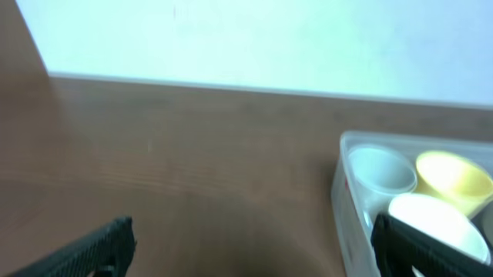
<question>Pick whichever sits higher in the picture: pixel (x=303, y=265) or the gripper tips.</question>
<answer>The gripper tips are higher in the picture.</answer>
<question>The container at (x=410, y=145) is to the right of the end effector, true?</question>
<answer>Yes.</answer>
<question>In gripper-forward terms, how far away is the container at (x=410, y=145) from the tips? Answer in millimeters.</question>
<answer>209 mm ahead.</answer>
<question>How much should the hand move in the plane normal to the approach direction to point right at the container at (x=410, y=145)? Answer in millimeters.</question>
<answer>You'd move 205 mm right and 74 mm down.</answer>
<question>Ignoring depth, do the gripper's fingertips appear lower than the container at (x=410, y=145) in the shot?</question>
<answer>Yes.</answer>
